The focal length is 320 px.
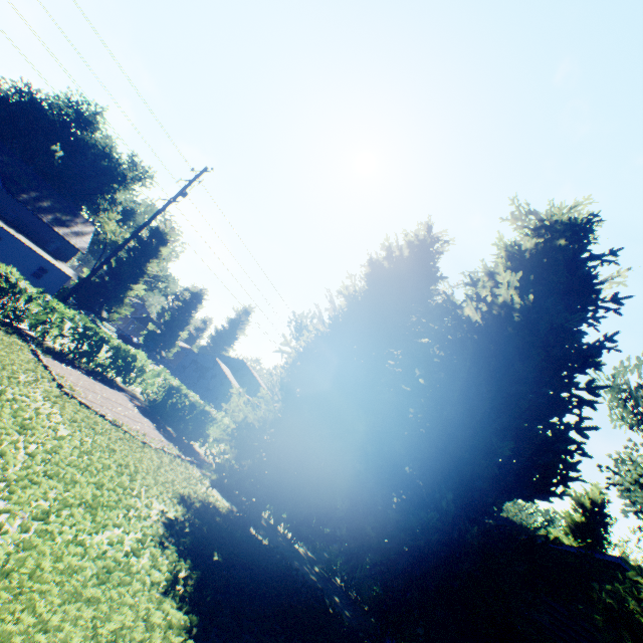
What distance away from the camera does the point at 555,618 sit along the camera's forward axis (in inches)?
468

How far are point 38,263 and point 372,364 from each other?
145ft

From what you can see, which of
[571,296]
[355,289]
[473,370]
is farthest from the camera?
[355,289]

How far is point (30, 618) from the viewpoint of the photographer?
9.76ft

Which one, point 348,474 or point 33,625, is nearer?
point 33,625

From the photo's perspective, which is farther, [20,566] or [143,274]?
[143,274]

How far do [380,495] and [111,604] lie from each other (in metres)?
5.52

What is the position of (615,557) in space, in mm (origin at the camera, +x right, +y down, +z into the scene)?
(10690, 8570, 11695)

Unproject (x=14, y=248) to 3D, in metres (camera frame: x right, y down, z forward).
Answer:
(-33.32, -7.91, 34.91)

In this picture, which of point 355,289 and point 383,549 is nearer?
point 383,549

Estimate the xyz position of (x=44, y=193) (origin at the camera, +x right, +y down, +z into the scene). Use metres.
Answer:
(-35.89, -16.61, 41.69)

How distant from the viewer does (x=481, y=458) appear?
6.86 meters

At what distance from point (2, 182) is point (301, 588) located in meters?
50.1

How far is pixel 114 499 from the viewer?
231 inches

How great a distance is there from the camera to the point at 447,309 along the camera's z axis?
31.2 feet

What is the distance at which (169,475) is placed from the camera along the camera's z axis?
9070 mm

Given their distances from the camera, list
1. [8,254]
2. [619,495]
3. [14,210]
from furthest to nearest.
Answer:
1. [14,210]
2. [8,254]
3. [619,495]

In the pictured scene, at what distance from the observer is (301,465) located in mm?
8469

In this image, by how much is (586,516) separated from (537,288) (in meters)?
49.0

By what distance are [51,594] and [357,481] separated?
6.13 metres

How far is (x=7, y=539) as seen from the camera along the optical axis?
12.0 ft

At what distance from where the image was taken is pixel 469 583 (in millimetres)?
5578

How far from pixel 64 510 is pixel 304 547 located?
8.88 metres
